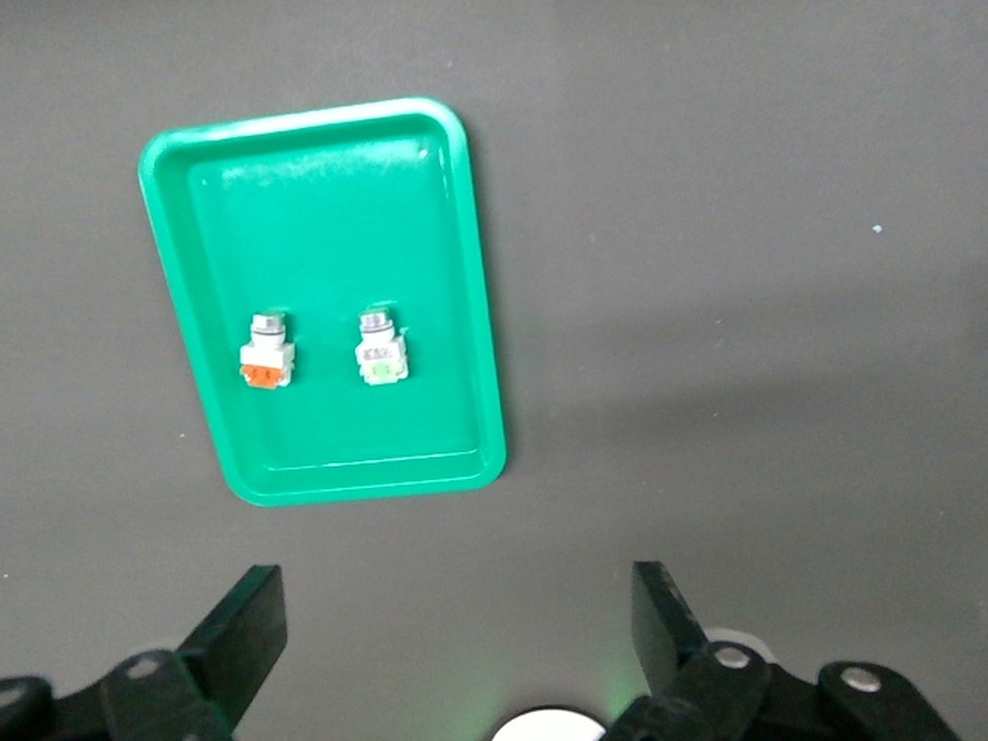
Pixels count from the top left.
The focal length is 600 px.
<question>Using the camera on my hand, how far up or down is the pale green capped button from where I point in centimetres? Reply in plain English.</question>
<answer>Approximately 5.1 centimeters up.</answer>
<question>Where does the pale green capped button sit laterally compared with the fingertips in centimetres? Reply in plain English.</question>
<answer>Best guess: 8.9 centimeters to the left.</answer>
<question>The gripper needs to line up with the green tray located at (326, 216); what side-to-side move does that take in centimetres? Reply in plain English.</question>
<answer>13.5 centimeters to the left, approximately.</answer>
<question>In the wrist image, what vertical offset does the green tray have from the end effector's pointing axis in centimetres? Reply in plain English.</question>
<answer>A correction of 16.7 centimeters up.</answer>
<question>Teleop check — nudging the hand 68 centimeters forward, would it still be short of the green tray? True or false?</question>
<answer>false</answer>
